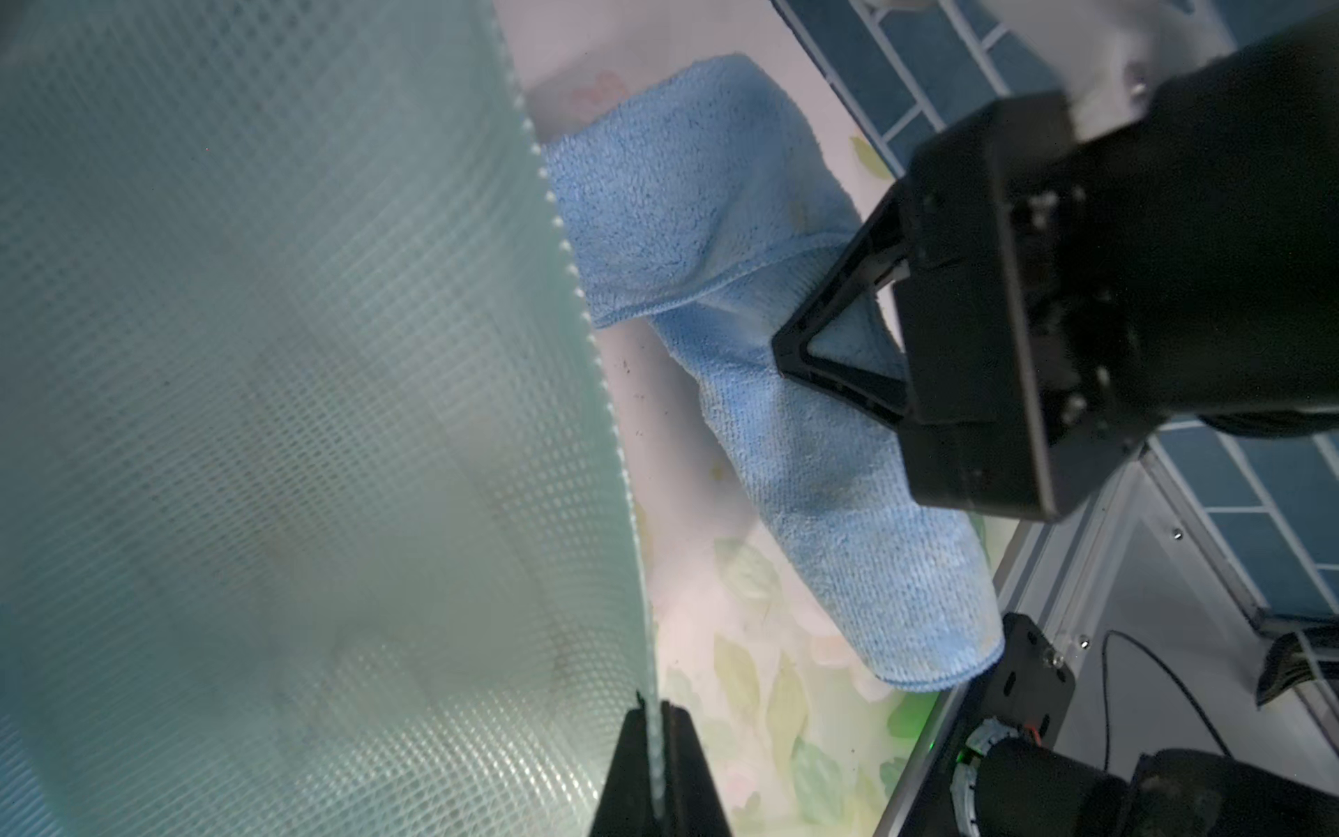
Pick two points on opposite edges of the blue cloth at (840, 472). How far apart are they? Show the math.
True size: about 21.0 cm
Edge pixels: (631, 97), (958, 682)
Apparent size = sqrt((958 - 631)^2 + (682 - 97)^2) = 670 px
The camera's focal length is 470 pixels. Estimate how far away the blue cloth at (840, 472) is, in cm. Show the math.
Distance from the camera = focal length * true size / apparent size = 470 * 21.0 / 670 = 14.7 cm
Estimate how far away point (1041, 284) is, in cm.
7.3
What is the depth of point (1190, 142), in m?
0.069
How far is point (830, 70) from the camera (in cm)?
37.3
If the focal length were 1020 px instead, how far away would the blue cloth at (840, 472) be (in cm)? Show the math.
Distance from the camera = focal length * true size / apparent size = 1020 * 21.0 / 670 = 32.0 cm
